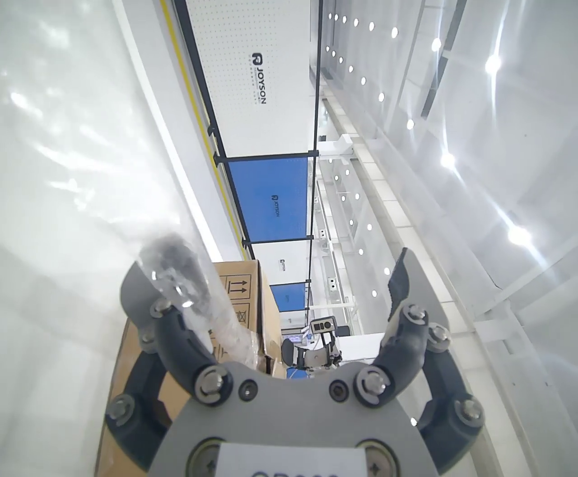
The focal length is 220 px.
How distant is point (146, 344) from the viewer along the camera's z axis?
0.245ft

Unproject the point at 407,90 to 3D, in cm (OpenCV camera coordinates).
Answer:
(315.1, -413.6, 578.4)

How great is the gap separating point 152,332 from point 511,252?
5718 millimetres

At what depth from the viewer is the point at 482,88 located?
3.92m

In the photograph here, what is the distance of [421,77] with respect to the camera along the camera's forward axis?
521.9 cm

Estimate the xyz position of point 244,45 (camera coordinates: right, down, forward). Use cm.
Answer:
(-40.4, -157.6, 168.6)

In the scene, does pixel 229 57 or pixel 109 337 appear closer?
pixel 109 337

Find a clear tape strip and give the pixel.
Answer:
(221, 320)

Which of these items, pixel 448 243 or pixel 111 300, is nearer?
pixel 111 300

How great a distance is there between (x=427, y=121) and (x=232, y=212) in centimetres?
564.4

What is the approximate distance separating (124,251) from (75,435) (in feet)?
0.60

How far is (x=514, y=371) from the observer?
12.082 feet

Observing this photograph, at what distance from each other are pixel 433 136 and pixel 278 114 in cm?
508.7

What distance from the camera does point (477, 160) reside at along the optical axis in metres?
4.33

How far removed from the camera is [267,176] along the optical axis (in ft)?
8.52

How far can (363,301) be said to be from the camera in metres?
6.58

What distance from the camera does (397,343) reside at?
0.07 m

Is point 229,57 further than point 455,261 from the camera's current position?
No
